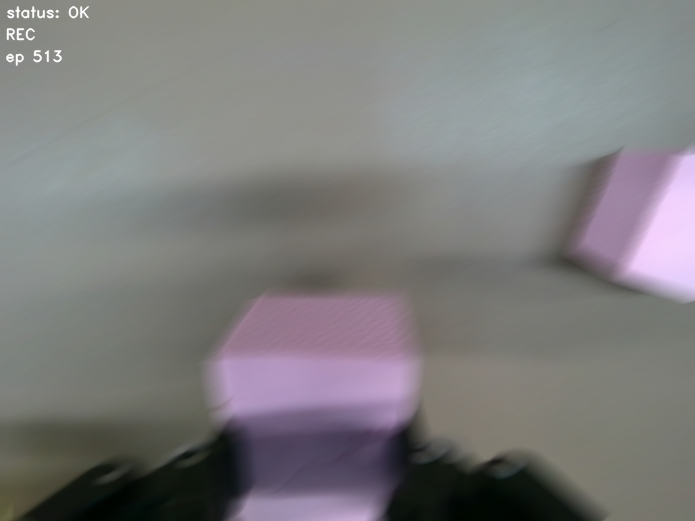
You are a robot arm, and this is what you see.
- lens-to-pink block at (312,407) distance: 12.2cm
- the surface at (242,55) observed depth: 23.9cm
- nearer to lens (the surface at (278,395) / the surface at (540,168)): The surface at (278,395)
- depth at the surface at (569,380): 26.1cm
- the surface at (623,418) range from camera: 26.3cm
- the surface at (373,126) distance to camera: 24.0cm
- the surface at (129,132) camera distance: 25.8cm
